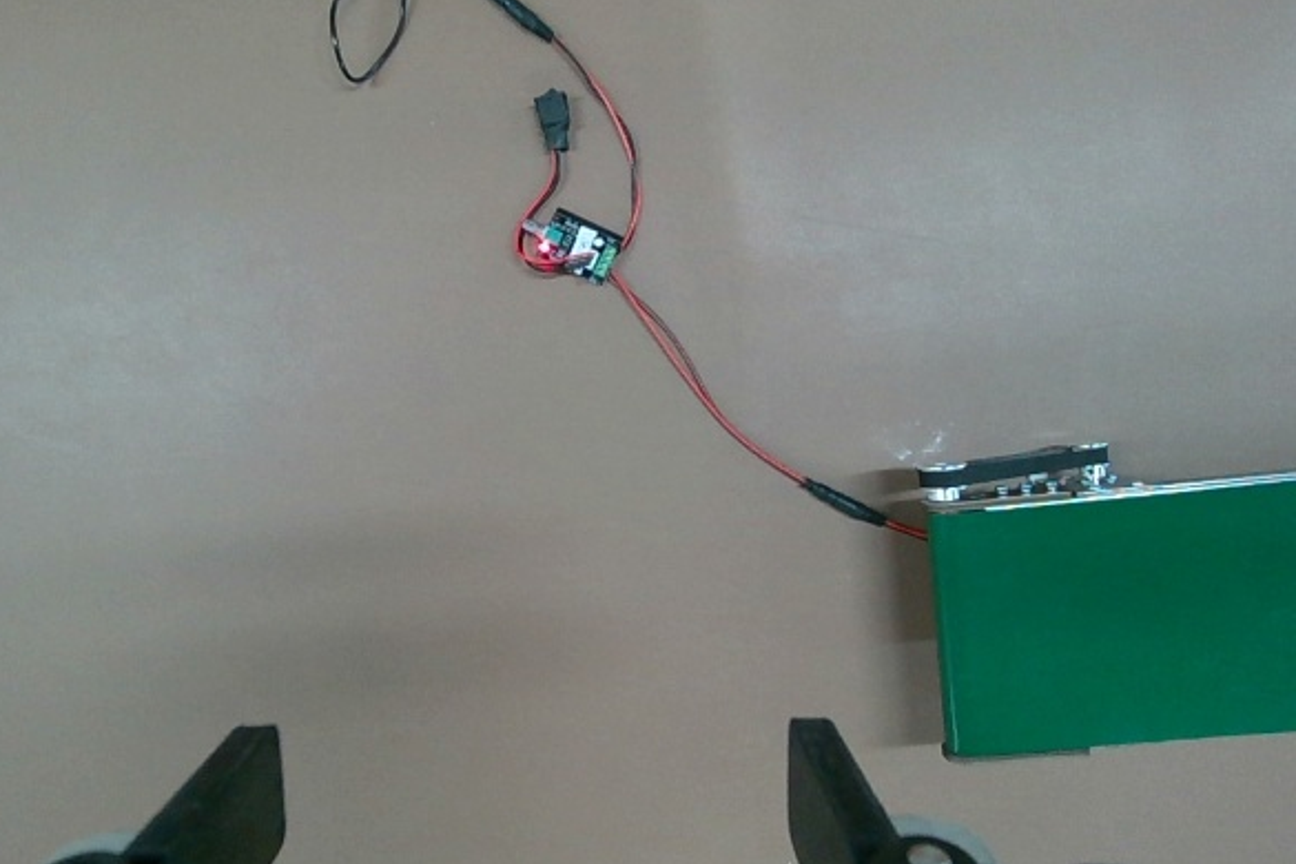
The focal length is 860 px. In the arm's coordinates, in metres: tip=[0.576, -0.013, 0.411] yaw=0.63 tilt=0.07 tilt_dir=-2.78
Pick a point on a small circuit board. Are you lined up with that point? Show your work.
Small circuit board: at (579, 242)
Where the gripper would land: (624, 466)
Offset right in the image ≈ -0.027 m
Offset up in the image ≈ 0.150 m
Image right, in the arm's axes = (cos(yaw), sin(yaw)) = (cos(0.63), sin(0.63)) = (0.808, 0.589)
Image up, in the arm's axes = (-sin(yaw), cos(yaw)) = (-0.589, 0.808)
Move = offset right · image right + offset up · image up = -0.027 · (0.808, 0.589) + 0.150 · (-0.589, 0.808) = (-0.110, 0.105) m
Goal = tip + move = (0.576, -0.013) + (-0.110, 0.105) = (0.466, 0.092) m
Distance to move = √((-0.110)² + 0.105²) = 0.152 m
Lined up (within 0.02 m)? 0.152 ≥ 0.02, so no
